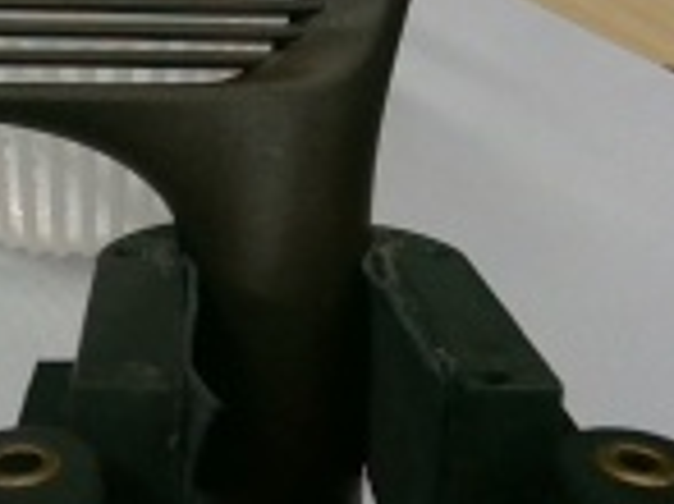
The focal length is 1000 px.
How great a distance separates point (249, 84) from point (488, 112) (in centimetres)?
24.6

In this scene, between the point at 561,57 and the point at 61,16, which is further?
the point at 561,57

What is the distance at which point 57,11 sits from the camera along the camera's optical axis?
0.076 m

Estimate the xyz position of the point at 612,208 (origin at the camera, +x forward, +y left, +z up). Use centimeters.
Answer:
(30.0, -7.7, 1.3)

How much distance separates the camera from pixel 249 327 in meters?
0.081

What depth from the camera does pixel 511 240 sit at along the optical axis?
28.7 centimetres

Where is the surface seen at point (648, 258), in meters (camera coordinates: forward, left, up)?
(0.292, -0.085, -0.002)

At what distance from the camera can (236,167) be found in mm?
79

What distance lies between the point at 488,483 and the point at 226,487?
0.023 m

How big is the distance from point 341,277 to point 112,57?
0.026 m

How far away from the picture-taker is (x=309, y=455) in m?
0.083

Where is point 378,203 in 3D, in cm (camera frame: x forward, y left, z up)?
(28.8, -1.1, 1.4)

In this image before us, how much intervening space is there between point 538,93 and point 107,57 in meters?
0.262

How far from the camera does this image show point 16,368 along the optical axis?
23.7cm

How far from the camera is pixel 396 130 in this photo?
30.6 centimetres

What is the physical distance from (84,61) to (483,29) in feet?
0.913

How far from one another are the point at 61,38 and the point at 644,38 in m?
0.342

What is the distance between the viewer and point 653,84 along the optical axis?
33.4 centimetres

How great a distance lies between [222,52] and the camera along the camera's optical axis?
79 mm
